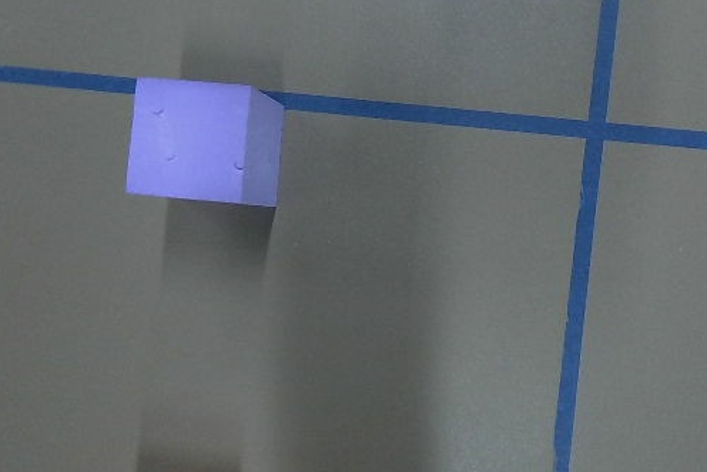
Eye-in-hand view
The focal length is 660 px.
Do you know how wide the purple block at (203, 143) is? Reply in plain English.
The purple block at (203, 143) measures 8.1 centimetres across.
